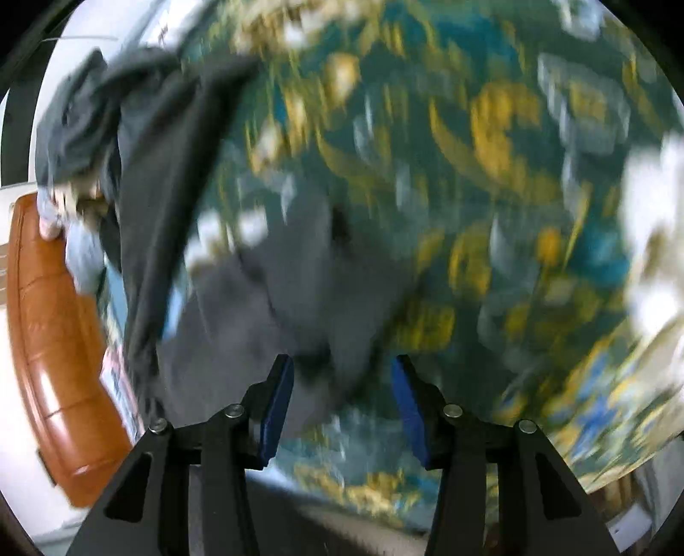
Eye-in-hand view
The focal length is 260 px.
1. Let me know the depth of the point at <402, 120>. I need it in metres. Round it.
roughly 0.11 m
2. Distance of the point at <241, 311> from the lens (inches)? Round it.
roughly 8 in
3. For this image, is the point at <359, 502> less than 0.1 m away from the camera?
no
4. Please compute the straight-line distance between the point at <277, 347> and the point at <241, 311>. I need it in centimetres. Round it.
roughly 4 cm
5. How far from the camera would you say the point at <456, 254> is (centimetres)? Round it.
roughly 11 cm
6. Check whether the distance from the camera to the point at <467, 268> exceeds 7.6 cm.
yes
